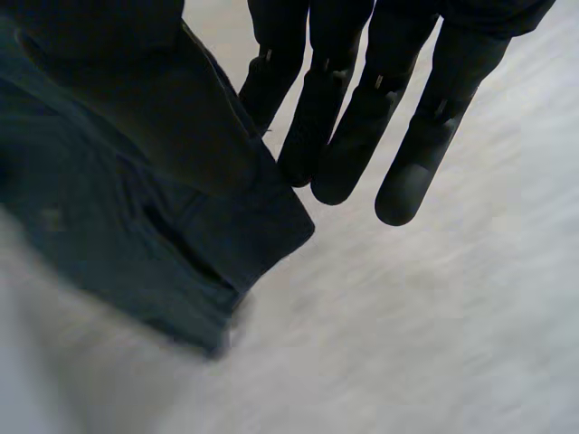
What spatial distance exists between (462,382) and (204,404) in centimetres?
38.5

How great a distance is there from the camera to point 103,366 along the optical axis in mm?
543

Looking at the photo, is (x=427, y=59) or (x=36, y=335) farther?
(x=427, y=59)

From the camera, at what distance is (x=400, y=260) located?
585 millimetres

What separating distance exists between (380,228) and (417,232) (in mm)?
63

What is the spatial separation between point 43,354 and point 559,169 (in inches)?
36.14

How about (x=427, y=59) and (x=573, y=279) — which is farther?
(x=427, y=59)

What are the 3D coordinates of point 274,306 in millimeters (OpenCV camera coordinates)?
(-19, 146, 566)

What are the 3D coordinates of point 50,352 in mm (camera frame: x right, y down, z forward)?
(-369, 216, 551)

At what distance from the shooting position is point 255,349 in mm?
547

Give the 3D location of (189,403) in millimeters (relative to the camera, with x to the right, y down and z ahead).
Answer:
(-144, 282, 525)

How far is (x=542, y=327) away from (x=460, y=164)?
293 millimetres

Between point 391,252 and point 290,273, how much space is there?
16.9 cm

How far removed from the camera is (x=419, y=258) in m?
0.586

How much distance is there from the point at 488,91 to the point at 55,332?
0.874 m

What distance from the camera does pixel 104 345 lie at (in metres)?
0.552

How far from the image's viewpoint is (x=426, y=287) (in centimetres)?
57.0

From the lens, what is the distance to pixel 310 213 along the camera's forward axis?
61.4cm

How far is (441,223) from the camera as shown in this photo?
1.978ft

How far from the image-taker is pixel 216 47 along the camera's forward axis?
0.727 metres
